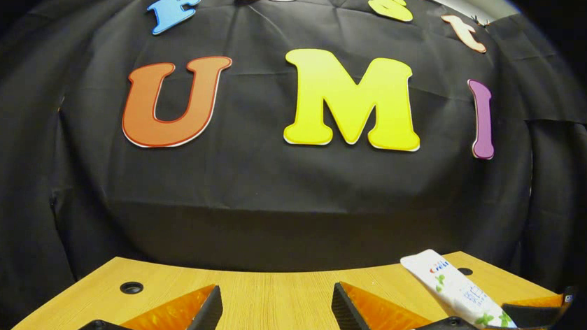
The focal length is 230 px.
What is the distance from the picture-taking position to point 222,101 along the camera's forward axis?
502 millimetres

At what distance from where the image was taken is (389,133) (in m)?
0.52

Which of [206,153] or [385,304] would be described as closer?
[385,304]

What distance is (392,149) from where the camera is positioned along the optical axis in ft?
1.69

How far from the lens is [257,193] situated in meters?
0.47

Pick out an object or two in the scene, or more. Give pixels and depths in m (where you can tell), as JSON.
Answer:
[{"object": "wooden desktop", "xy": [262, 309], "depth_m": 0.302}, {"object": "white toothpaste tube", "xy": [455, 289]}]

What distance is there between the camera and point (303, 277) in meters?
0.43

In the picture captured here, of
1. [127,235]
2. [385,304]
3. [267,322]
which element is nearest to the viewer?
[385,304]

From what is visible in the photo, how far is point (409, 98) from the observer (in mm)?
535

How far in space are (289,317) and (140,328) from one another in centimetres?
30.6

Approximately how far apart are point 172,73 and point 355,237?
2.217 feet

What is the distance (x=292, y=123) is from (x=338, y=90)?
153mm

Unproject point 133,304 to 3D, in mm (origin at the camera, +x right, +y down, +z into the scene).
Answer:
(-281, 264, 239)

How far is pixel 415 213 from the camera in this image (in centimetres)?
50.6

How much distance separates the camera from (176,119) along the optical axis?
1.578 ft

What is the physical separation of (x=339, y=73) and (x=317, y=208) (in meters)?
0.39

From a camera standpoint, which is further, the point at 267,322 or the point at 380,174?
the point at 380,174

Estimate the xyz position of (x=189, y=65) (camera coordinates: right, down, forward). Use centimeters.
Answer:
(-27.2, -32.1, 51.1)
